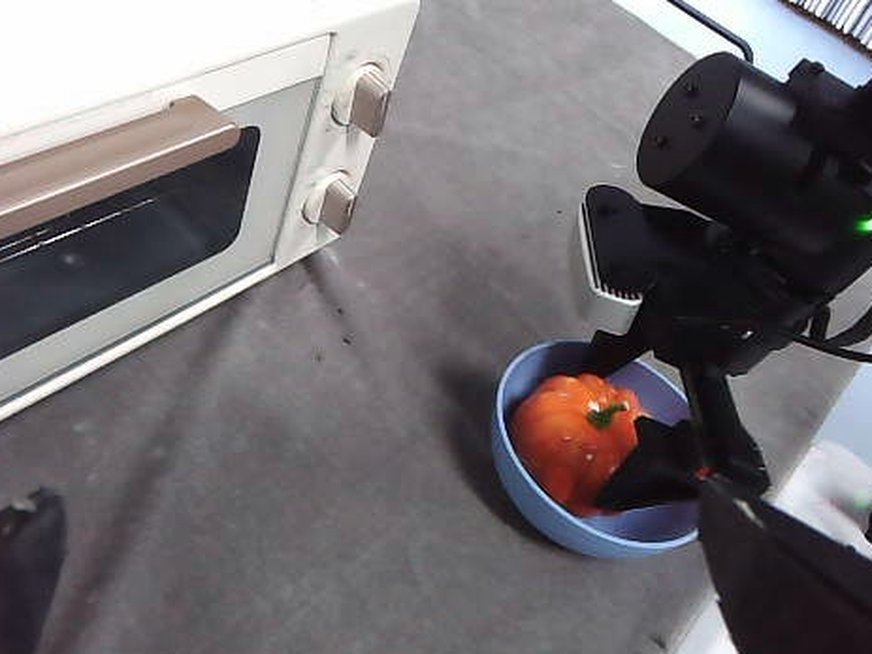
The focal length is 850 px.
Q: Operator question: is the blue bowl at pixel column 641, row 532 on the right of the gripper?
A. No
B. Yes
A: B
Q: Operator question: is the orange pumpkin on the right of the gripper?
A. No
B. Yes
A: B
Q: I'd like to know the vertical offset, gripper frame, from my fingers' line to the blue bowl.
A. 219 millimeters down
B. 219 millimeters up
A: A
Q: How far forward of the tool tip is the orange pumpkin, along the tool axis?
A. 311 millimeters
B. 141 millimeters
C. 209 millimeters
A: A
